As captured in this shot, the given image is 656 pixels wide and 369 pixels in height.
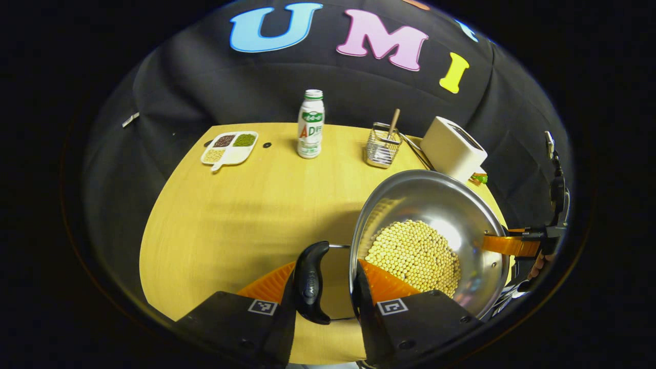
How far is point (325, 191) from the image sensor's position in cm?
36.8

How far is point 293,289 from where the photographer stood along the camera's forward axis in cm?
8.9

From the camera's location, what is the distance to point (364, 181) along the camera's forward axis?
1.324 feet

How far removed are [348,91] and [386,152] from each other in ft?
1.107

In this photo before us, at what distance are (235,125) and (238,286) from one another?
0.609 m

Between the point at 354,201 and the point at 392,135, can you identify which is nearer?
the point at 354,201

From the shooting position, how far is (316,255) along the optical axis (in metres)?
0.117

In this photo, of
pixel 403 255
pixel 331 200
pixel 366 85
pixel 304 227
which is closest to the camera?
pixel 403 255

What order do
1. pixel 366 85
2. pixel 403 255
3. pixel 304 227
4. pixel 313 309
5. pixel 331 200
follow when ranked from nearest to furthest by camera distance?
pixel 313 309 → pixel 403 255 → pixel 304 227 → pixel 331 200 → pixel 366 85

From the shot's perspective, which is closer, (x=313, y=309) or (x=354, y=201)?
(x=313, y=309)

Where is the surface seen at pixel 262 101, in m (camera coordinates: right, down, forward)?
(-0.247, -0.378, 0.516)

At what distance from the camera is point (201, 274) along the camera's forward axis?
7.53 inches

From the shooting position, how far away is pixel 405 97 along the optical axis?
0.537 metres

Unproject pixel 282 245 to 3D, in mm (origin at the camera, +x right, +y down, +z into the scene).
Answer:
(-78, 115, 269)

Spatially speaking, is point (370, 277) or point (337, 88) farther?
point (337, 88)

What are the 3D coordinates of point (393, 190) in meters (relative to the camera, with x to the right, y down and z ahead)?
(0.079, 0.003, 0.181)

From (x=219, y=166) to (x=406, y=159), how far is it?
561 millimetres

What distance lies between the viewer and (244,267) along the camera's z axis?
225 millimetres

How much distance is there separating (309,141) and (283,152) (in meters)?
0.099

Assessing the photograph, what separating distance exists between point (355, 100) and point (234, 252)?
683 mm

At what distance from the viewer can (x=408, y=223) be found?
21.4 cm

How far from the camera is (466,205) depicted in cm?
19.4

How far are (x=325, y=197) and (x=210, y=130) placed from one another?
1.820 feet
